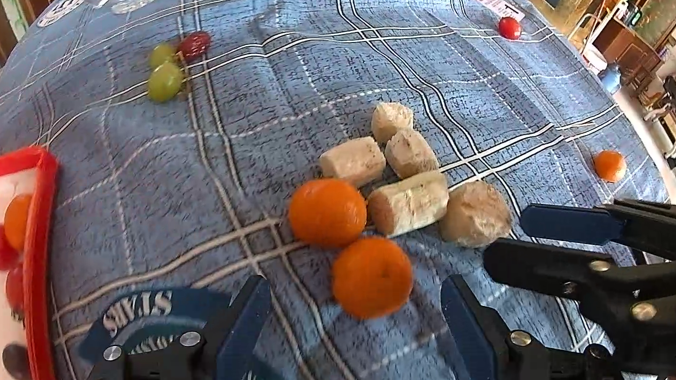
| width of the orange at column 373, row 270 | 3.4 centimetres. |
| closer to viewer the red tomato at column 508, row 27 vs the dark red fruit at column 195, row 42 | The dark red fruit. |
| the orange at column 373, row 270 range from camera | 11.7 centimetres. |
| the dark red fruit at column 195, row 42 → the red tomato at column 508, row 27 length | 34.9 centimetres. |
